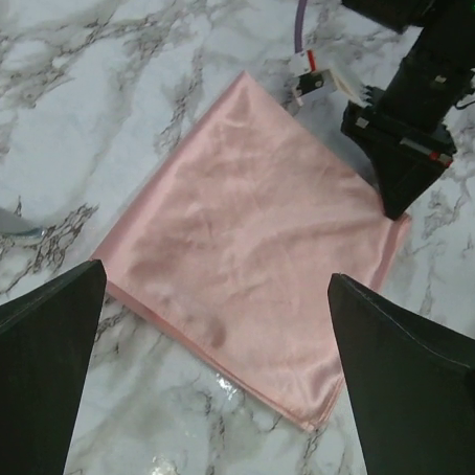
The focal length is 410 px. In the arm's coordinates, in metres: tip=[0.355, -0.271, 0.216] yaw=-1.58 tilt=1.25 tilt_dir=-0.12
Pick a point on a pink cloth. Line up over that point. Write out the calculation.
Pink cloth: at (229, 246)
Where the gripper would land: (143, 339)
Offset right in the picture ≈ 0.069 m
Offset up in the picture ≈ 0.083 m
Picture right, in the arm's axes = (cos(yaw), sin(yaw)) = (cos(-1.58), sin(-1.58)) = (-0.009, -1.000)
Picture up, in the arm's axes = (-sin(yaw), cos(yaw)) = (1.000, -0.009)
Move = offset right × picture right + offset up × picture up = 0.069 × (-0.009, -1.000) + 0.083 × (1.000, -0.009) = (0.082, -0.070) m
Target = tip + move = (0.355, -0.271) + (0.082, -0.070) = (0.437, -0.341) m
Length of the move = √(0.082² + (-0.070)²) = 0.108 m
Lined up before moving (within 0.02 m)? 0.108 ≥ 0.02, so no
